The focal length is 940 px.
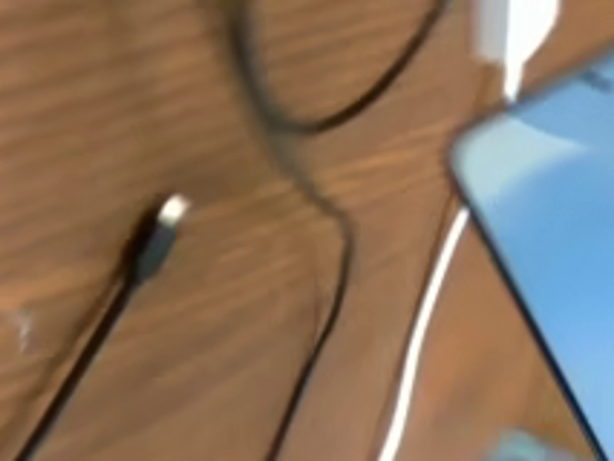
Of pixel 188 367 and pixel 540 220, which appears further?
pixel 188 367

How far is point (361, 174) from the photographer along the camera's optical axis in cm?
45.7

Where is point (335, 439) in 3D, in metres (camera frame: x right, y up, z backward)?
(0.017, -0.125, -0.555)

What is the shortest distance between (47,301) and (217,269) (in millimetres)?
88

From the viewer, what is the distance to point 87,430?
0.338 metres

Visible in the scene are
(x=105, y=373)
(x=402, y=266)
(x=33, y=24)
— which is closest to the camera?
(x=33, y=24)

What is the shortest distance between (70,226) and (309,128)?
13.1 centimetres

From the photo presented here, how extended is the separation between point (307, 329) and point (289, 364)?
0.019m

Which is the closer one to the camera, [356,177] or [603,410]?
[603,410]

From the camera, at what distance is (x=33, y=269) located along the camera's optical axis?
0.289 meters

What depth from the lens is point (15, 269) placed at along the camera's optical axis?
0.284 meters

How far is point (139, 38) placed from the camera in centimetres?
29.5

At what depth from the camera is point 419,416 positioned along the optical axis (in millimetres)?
690

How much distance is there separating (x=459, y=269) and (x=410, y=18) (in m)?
0.243

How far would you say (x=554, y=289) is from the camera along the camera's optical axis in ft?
0.661

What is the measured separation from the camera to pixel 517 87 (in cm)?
58.1

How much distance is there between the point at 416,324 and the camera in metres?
0.603

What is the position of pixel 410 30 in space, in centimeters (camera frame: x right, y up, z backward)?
(4.9, 9.2, -44.5)

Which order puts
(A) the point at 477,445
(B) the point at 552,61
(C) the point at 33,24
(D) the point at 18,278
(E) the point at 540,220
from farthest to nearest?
1. (A) the point at 477,445
2. (B) the point at 552,61
3. (D) the point at 18,278
4. (C) the point at 33,24
5. (E) the point at 540,220

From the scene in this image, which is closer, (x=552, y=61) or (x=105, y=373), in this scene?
(x=105, y=373)

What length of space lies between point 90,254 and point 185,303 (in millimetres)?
63

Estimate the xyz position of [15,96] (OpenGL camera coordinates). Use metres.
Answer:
(-0.074, 0.034, -0.262)

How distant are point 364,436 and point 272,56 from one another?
312 millimetres
